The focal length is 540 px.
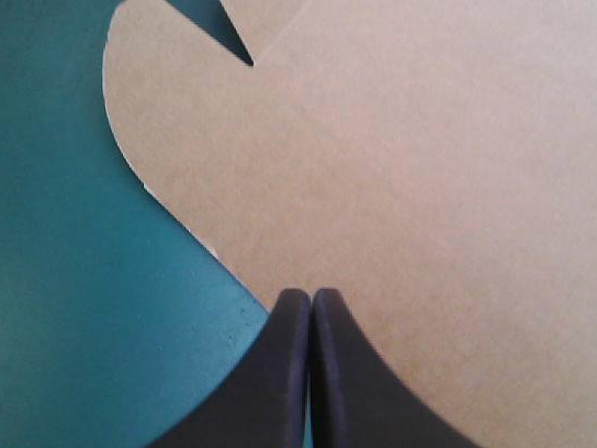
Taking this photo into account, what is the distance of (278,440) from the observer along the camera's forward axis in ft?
0.22

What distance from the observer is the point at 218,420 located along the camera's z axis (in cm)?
7.3

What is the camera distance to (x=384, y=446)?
0.219 ft

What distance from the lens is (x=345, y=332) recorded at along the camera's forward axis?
0.326 feet

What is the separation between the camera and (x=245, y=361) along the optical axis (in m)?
0.09

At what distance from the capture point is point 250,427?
7.1 cm

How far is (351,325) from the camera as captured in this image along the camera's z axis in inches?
4.05

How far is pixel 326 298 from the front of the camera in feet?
0.38

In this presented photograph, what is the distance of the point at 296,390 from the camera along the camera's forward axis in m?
0.08
